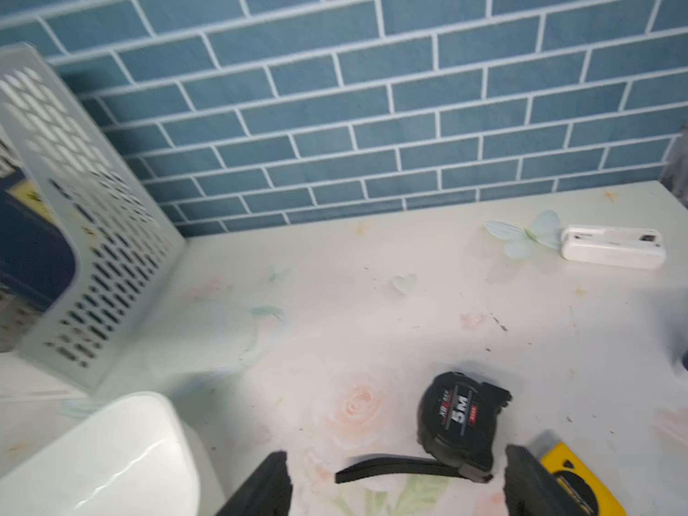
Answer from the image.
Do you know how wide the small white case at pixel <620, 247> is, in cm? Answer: The small white case at pixel <620, 247>: about 4.4 cm.
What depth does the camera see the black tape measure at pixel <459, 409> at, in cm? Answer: 25.9 cm or so.
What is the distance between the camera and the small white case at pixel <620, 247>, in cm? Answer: The small white case at pixel <620, 247> sits about 36.3 cm away.
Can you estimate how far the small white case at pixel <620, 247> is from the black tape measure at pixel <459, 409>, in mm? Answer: About 275 mm.
